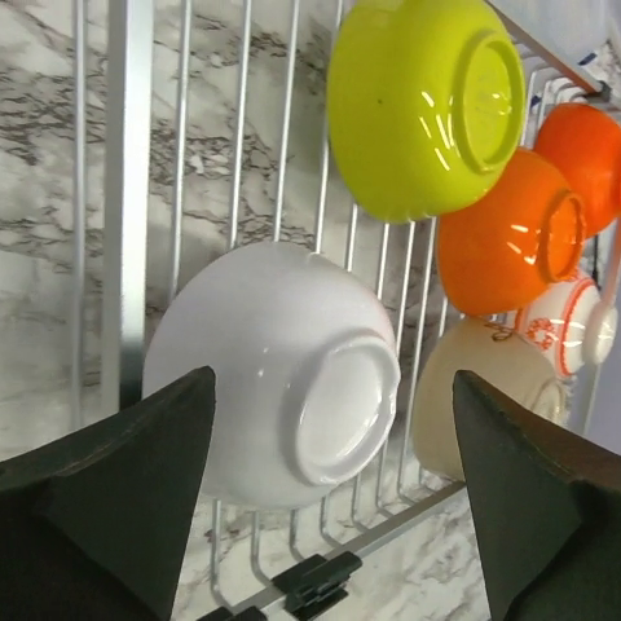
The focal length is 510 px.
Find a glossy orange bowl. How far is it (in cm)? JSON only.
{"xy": [514, 242], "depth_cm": 29.0}
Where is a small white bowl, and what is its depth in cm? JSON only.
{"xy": [295, 337], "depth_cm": 17.0}
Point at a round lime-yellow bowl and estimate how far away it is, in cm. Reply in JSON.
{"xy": [424, 89], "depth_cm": 20.4}
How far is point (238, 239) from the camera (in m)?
0.26
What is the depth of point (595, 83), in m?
0.38
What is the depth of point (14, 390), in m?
0.19
